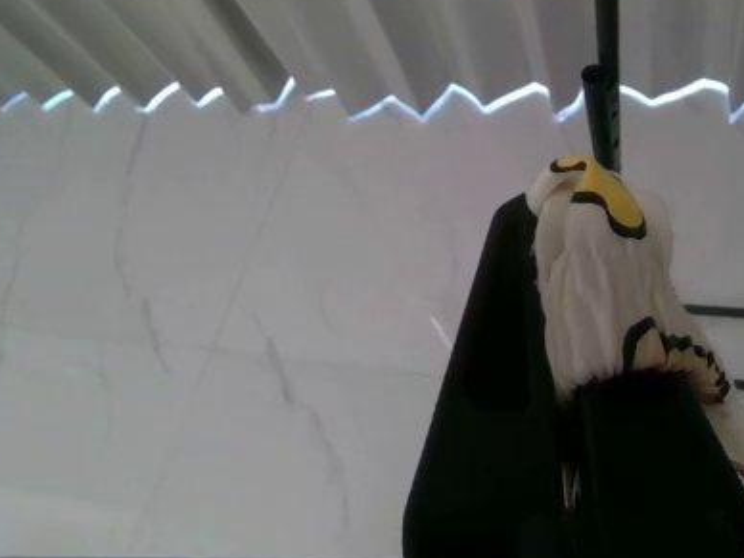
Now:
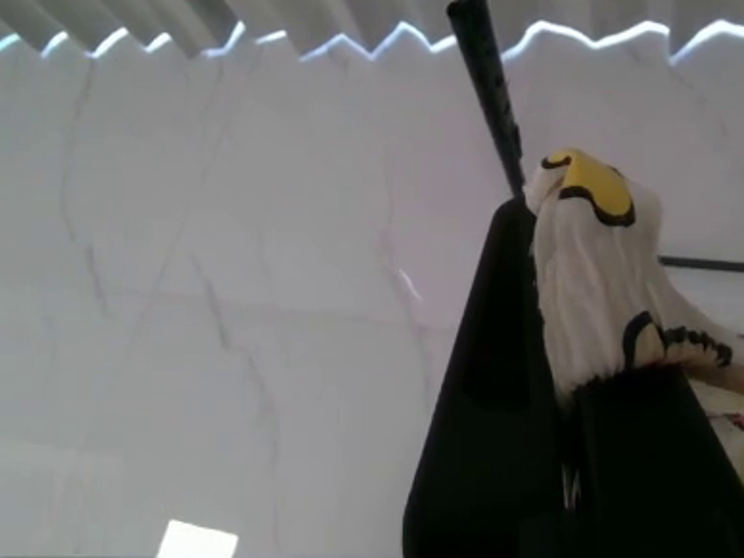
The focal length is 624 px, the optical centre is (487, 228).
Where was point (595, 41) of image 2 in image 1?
[651, 99]
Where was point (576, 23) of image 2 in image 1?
[632, 81]
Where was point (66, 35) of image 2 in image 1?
[118, 90]
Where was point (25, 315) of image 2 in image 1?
[80, 373]
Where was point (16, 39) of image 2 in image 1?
[69, 95]
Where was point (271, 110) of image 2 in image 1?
[326, 163]
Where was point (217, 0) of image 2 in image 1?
[270, 57]
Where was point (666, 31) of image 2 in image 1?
[724, 88]
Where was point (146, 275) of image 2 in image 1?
[203, 331]
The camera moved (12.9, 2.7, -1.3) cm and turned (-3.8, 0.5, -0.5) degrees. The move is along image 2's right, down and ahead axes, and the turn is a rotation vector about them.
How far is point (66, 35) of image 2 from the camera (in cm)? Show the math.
Same point in image 1: (118, 90)
Lens distortion: too large to triangulate
Depth by eye ≈ 184.0 cm
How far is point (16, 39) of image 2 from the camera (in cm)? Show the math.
Same point in image 1: (69, 95)
Lens distortion: too large to triangulate
Depth by eye ≈ 188.5 cm
